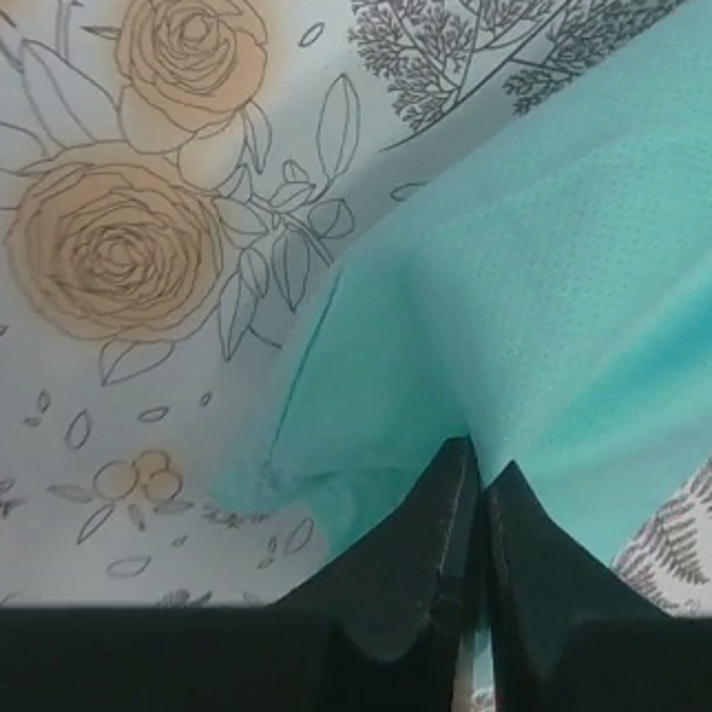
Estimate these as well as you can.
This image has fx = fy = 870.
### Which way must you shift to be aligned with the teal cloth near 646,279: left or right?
right

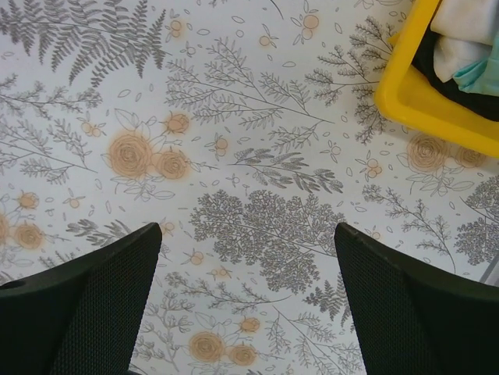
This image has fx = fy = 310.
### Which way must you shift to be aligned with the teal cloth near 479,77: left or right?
right

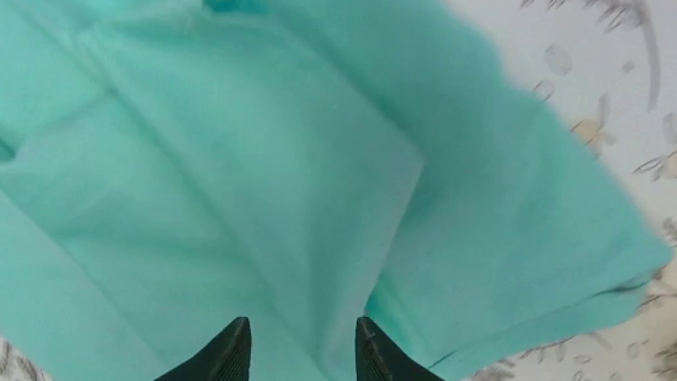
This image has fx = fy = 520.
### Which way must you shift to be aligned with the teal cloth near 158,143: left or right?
left

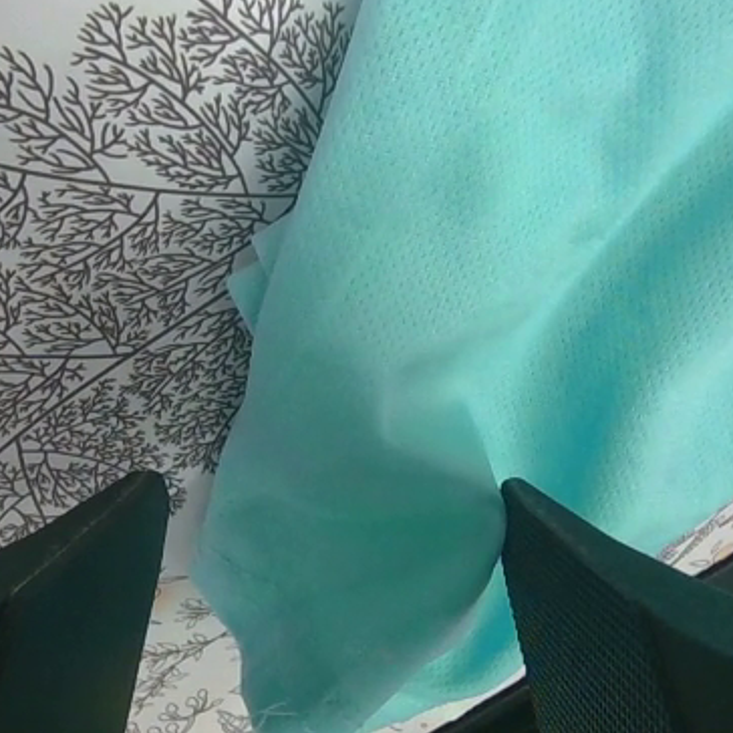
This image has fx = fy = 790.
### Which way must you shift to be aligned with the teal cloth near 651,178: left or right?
right

